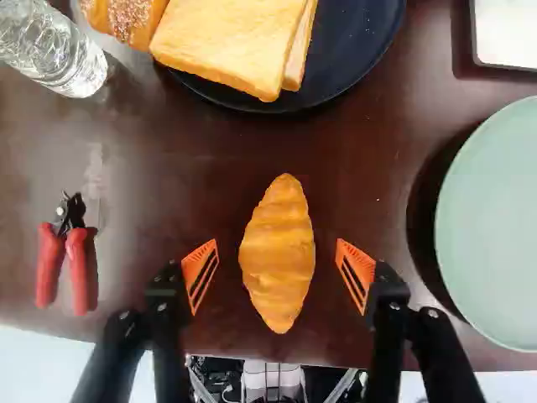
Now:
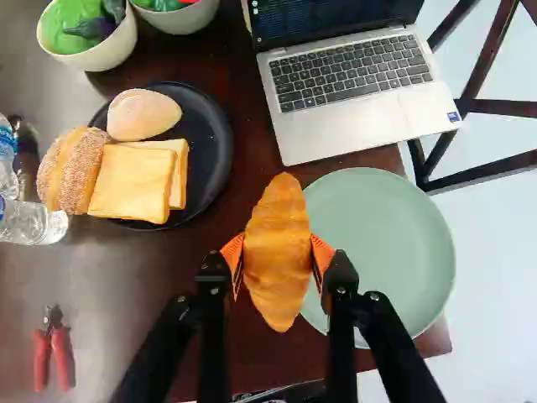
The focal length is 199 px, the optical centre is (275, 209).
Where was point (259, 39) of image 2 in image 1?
out of view
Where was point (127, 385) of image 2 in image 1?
on the gripper
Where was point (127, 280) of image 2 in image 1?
[190, 182]
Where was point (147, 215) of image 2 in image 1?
[252, 76]
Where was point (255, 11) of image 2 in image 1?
out of view
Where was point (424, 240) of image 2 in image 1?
out of view
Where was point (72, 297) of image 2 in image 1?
[103, 187]
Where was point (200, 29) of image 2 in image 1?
out of view
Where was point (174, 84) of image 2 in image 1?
out of view
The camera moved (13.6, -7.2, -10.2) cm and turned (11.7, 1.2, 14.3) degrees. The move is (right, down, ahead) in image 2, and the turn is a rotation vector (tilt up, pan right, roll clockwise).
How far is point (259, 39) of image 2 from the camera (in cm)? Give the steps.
Same point in image 1: out of view, so can't triangulate
Depth by eye ≈ 33.2 cm
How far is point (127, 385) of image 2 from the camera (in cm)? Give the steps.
Same point in image 1: it moves with the camera, so can't triangulate
Depth by eye ≈ 7.8 cm
